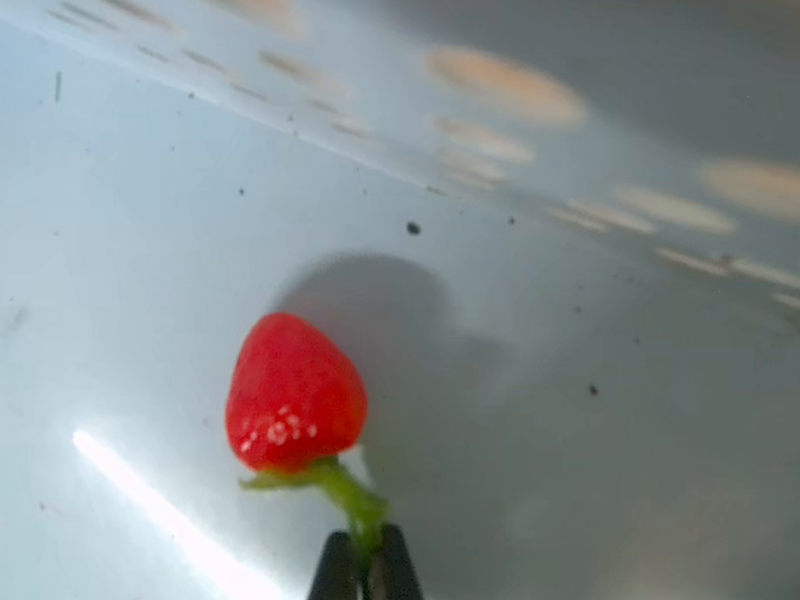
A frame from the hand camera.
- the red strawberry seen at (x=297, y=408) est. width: 2 cm
